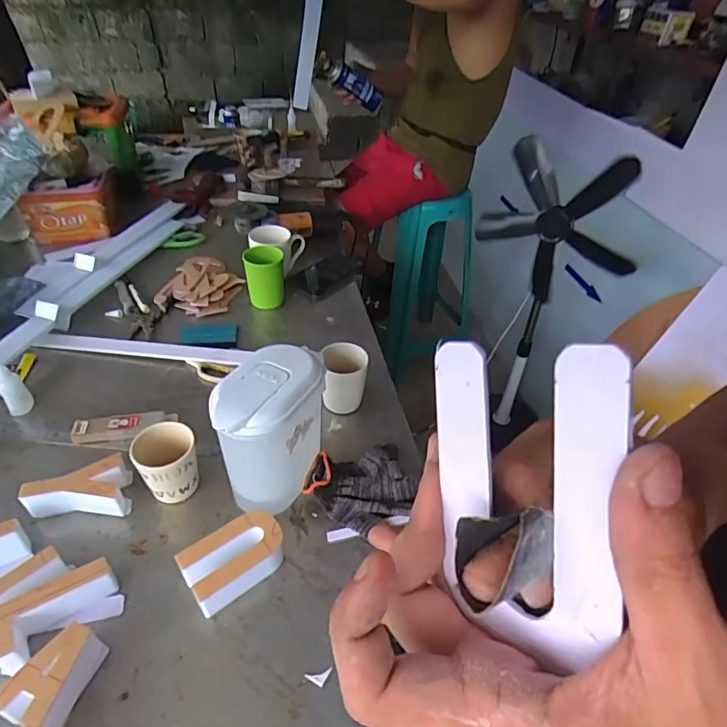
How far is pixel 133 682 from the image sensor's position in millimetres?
495

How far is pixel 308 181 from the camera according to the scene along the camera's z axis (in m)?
1.468

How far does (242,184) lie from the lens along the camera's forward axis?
1.456m

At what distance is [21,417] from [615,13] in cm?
191.2

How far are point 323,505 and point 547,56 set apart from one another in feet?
8.546

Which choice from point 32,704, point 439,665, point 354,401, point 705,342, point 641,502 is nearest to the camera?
point 641,502

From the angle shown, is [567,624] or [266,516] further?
[266,516]

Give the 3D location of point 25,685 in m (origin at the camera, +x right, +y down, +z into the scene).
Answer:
(-0.306, 0.291, 0.452)

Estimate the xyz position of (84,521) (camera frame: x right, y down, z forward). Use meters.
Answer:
(-0.362, 0.205, 0.648)

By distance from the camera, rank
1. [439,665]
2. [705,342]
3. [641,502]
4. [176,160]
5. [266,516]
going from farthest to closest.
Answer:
[176,160] → [705,342] → [266,516] → [439,665] → [641,502]

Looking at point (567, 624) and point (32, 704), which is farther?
point (32, 704)

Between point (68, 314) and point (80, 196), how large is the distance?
393 millimetres

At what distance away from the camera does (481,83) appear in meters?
1.483

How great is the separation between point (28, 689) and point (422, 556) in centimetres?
47.6

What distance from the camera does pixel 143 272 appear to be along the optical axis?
108.0 centimetres

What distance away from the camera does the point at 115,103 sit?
1.436 meters

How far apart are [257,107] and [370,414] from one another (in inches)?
84.28

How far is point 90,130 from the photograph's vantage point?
53.42 inches

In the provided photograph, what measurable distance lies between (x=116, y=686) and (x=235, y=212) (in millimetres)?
945

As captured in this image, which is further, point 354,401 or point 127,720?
point 354,401

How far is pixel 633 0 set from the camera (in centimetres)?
149.7

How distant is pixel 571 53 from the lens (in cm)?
182.8

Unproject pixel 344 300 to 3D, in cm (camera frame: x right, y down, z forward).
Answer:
(-4.0, -13.4, 105.7)
